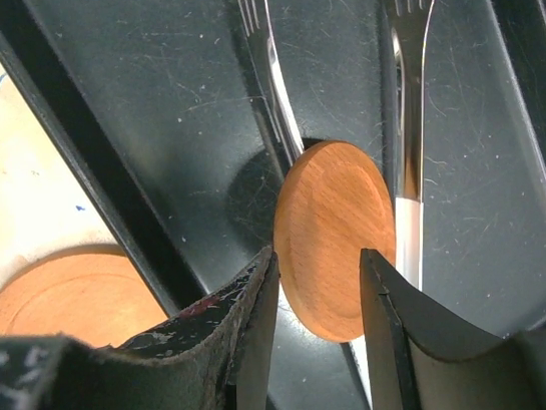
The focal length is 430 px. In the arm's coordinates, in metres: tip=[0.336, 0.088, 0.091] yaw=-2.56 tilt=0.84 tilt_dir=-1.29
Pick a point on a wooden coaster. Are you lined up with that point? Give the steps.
Wooden coaster: at (334, 219)
Where the gripper would land if lowered vertically: (304, 244)
Gap right in the image ≈ 0.016 m
Gap up in the image ≈ 0.008 m
Image right, in the arm's axes = (cos(yaw), sin(yaw)) = (cos(-2.56), sin(-2.56)) = (-0.836, -0.549)
Image up, in the arm's axes = (-sin(yaw), cos(yaw)) = (0.549, -0.836)
Move = gap right · image right + gap up · image up = 0.016 · (-0.836, -0.549) + 0.008 · (0.549, -0.836) = (-0.009, -0.015) m
New position = tip + move = (0.336, 0.088) + (-0.009, -0.015) = (0.327, 0.073) m
Length of the move = √((-0.009)² + (-0.015)²) = 0.017 m
Lined up (within 0.02 m)? 0.017 < 0.02, so yes
